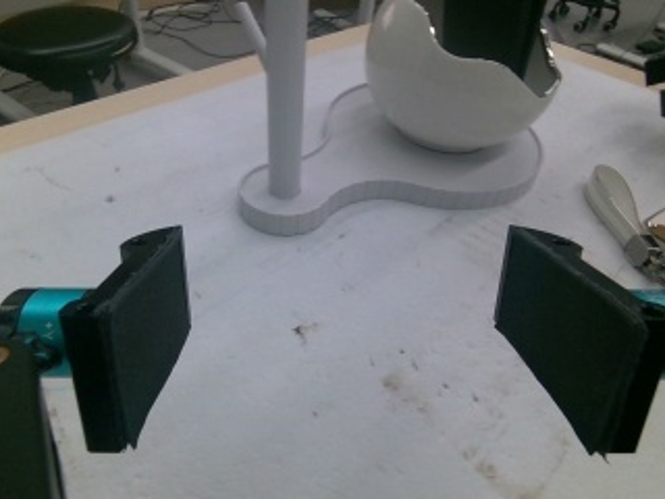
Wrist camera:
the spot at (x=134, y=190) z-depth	11.3 in.
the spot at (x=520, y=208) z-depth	12.6 in.
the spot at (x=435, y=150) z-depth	13.2 in.
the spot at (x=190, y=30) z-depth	82.7 in.
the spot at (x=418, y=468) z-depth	7.3 in.
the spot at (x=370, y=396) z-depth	8.1 in.
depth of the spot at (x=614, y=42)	100.3 in.
